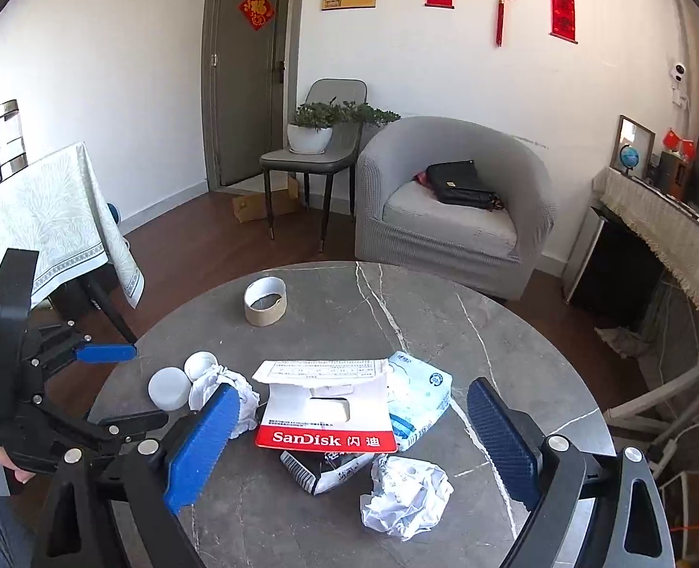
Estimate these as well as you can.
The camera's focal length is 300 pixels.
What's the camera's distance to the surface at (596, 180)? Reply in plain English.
About 42.1 in from the camera.
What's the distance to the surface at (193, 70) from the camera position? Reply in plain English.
I'd say 62.1 in.
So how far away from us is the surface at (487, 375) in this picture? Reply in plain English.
About 9.9 in from the camera.
